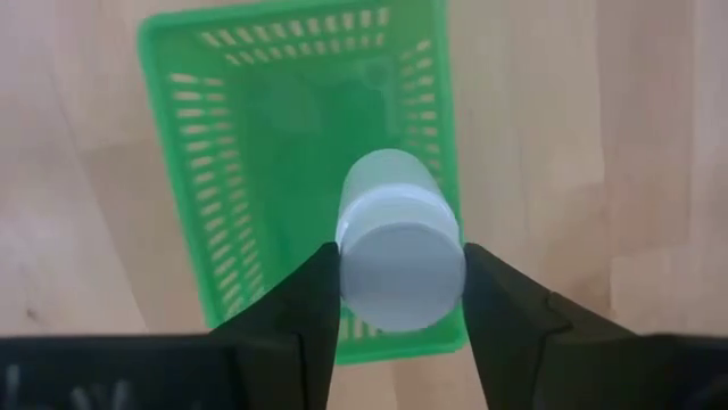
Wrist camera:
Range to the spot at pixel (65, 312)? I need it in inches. 8.9
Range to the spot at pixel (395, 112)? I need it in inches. 7.8
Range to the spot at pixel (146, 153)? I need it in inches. 8.0
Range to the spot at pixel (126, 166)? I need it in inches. 8.0
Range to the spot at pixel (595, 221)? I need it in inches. 8.5
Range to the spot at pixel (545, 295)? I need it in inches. 2.8
